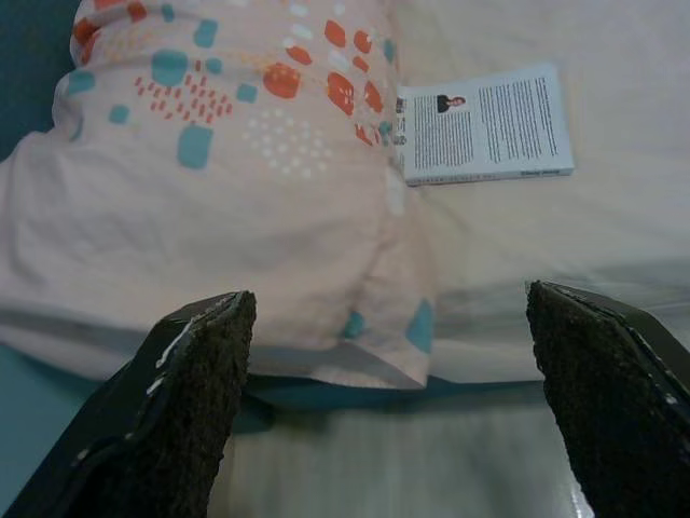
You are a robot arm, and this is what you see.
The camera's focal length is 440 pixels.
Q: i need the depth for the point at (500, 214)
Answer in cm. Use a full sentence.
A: As far as I can tell, the point at (500, 214) is 44.7 cm from the camera.
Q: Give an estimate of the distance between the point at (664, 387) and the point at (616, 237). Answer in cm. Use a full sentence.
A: The Euclidean distance from the point at (664, 387) to the point at (616, 237) measures 40.7 cm.
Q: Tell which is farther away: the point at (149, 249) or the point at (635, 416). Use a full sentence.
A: Of the point at (149, 249) and the point at (635, 416), the more remote from the camera is the point at (149, 249).
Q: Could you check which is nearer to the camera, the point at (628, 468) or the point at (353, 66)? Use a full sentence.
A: Between the point at (628, 468) and the point at (353, 66), the lens is nearest to the point at (628, 468).
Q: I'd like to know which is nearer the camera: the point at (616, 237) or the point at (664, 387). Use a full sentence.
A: For the point at (616, 237) versus the point at (664, 387), closer to the camera is the point at (664, 387).
